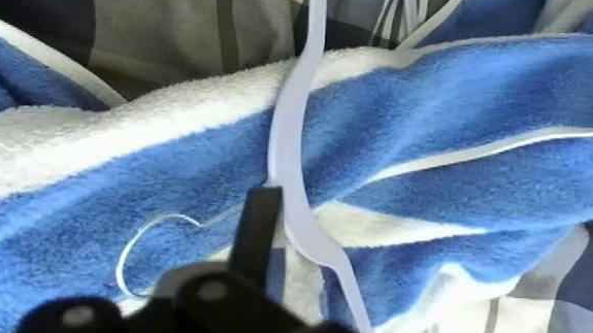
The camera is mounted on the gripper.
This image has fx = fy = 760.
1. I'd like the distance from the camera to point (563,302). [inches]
It's about 24.0 inches away.
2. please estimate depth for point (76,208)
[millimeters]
Looks like 336 millimeters.
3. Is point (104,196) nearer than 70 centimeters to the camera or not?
Yes.
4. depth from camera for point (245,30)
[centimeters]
About 39.8 centimeters.
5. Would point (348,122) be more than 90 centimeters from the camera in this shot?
No.
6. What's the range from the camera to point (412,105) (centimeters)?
Somewhere near 42.4 centimeters.
